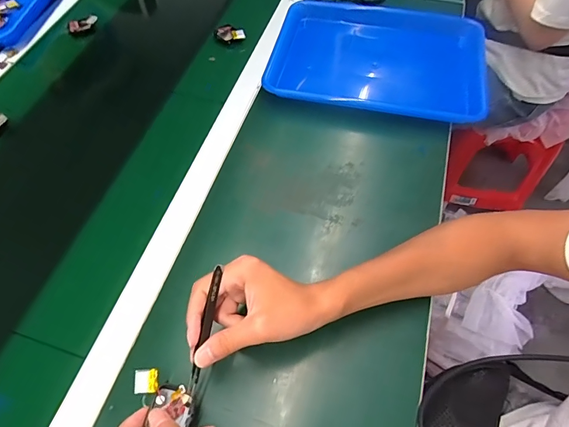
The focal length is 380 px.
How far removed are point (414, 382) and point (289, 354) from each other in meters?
0.129

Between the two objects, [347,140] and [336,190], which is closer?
[336,190]

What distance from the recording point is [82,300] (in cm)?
46.0

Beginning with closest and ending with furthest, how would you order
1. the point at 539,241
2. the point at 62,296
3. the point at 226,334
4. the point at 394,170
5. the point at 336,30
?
the point at 226,334 → the point at 539,241 → the point at 62,296 → the point at 394,170 → the point at 336,30

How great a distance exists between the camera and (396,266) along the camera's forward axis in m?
0.382

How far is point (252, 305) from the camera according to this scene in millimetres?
340

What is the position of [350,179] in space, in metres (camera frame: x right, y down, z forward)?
(0.089, -0.046, 0.520)

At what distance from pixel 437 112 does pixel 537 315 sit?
856mm

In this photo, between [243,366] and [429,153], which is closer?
[243,366]

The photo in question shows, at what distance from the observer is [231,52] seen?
2.237 ft

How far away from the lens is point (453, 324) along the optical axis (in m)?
0.894

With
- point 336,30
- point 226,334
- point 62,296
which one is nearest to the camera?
point 226,334

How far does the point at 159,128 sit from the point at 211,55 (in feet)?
0.580

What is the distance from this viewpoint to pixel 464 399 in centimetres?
44.2

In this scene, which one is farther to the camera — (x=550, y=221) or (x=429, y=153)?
(x=429, y=153)

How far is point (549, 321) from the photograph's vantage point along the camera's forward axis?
1086 mm

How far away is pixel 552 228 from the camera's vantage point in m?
0.381

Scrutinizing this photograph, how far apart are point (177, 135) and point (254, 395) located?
396mm

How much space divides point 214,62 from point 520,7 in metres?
0.636

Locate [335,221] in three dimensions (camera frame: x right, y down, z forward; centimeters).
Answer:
(6.4, 1.0, 48.5)

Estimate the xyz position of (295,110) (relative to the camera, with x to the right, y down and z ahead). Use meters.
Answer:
(0.017, -0.162, 0.606)

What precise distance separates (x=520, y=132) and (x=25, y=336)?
3.649ft

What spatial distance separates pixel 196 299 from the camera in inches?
13.29
